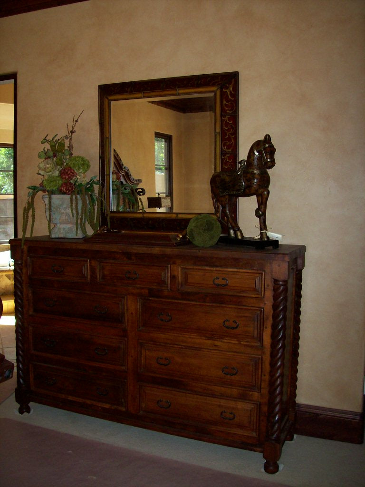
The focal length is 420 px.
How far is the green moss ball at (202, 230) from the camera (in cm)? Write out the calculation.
Edge pixels: (186, 231), (221, 231)
Physical size ≈ 18.9 cm
Apparent size = 221 − 186 = 35 px
Distance = focal length × physical size / apparent size = 420 × 18.9 / 35 = 226.8 cm
